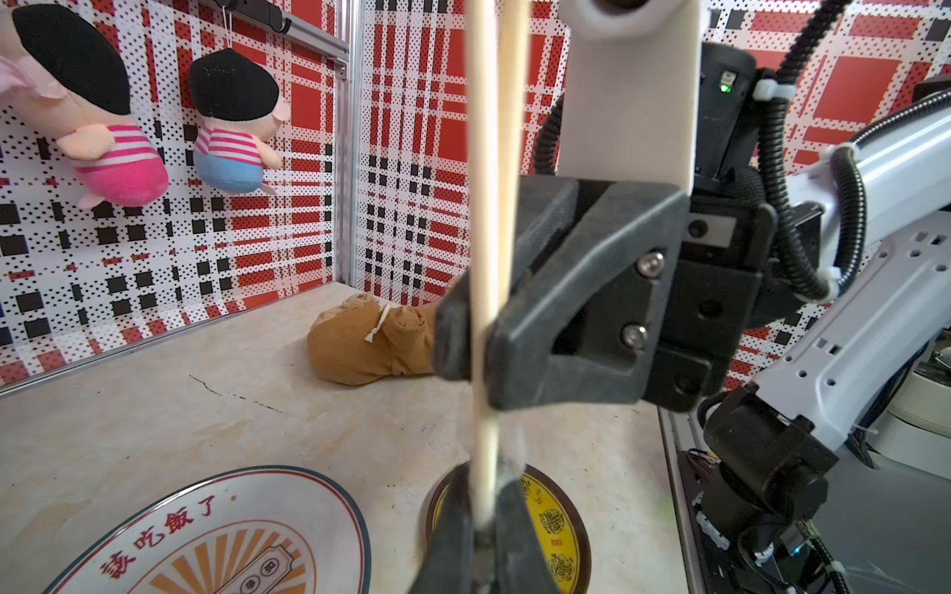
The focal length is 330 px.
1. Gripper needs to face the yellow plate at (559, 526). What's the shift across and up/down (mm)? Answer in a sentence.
Translate 78 millimeters to the right and 251 millimeters down.
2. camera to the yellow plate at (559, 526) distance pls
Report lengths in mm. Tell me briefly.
Maybe 328 millimeters.
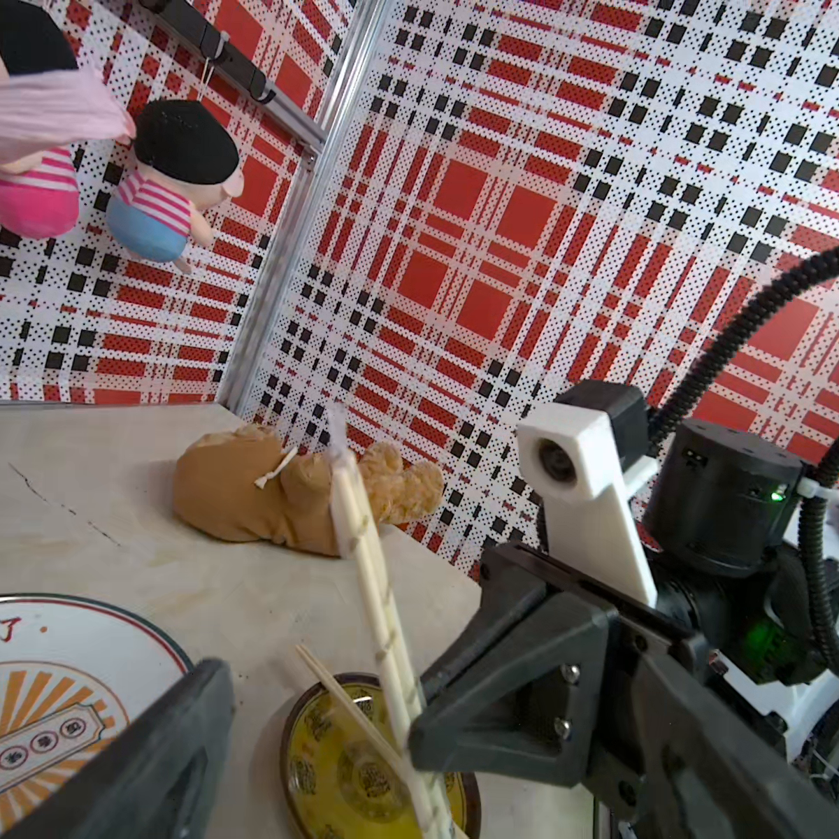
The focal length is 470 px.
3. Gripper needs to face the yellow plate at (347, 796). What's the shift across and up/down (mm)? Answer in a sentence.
Translate 56 millimeters to the left and 268 millimeters down.
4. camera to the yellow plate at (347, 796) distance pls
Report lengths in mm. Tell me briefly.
Maybe 315 millimeters.
